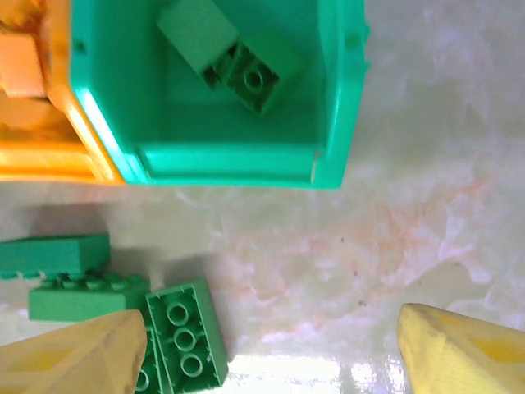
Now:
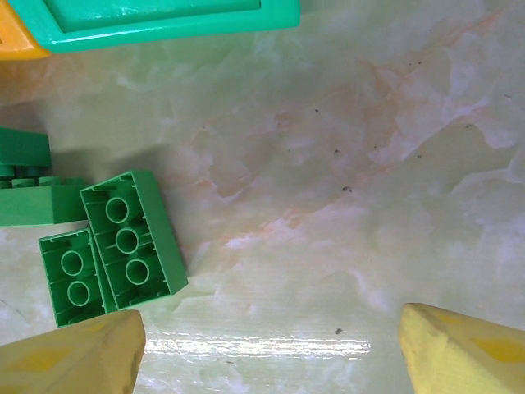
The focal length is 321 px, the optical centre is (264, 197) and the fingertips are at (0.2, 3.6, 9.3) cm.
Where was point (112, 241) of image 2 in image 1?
[171, 339]
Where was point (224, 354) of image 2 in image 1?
out of view
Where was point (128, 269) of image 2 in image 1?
[184, 363]
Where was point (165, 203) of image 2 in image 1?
[212, 302]
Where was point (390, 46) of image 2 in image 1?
[403, 196]
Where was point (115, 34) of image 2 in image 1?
[192, 181]
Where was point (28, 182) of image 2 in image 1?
[101, 285]
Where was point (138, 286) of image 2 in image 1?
[191, 378]
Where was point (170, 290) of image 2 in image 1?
[219, 383]
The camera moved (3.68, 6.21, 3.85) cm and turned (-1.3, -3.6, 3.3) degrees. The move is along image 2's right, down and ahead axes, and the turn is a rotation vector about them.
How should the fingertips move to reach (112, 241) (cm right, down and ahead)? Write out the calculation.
In image 1: (171, 339)
Lens distortion: small
Without the rotation = (171, 339) rotated by (1.3, 3.6, -3.3) degrees = (201, 333)
Parallax in y = 333 - 241 = 92 px
Pixels from centre = 333 - 197 = 136 px
Depth = (focal length * move down - pixels from centre * move ahead) / parallax = (321 * 6.21 - 136 * 3.85) / 92 = (1993.41 - 523.6) / 92 = 1469.81 / 92 = 16.0 cm
Right of the camera = (x - centre x) * depth / focal length = (112 - 264) * 16.0 / 321 = -7.6 cm
Down from the camera = (y - centre y) * depth / focal length = (241 - 197) * 16.0 / 321 = 2.2 cm
Offset = (right, down, depth) - fingertips = (-7.6, 2.2, 16.0) - (0.2, 3.6, 9.3) = (-7.8, -1.4, 6.7) cm
If I closed now, would that point be between the fingertips? no
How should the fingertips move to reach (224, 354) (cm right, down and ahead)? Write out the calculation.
In image 1: out of view, so can't triangulate
Depth: about 17.3 cm
Right of the camera = (x - centre x) * depth / focal length = (224 - 264) * 17.3 / 321 = -2.2 cm
Down from the camera = (y - centre y) * depth / focal length = (354 - 197) * 17.3 / 321 = 8.5 cm
Offset = (right, down, depth) - fingertips = (-2.2, 8.5, 17.3) - (0.2, 3.6, 9.3) = (-2.4, 4.9, 8.0) cm
If I closed now, would that point be between the fingertips? no
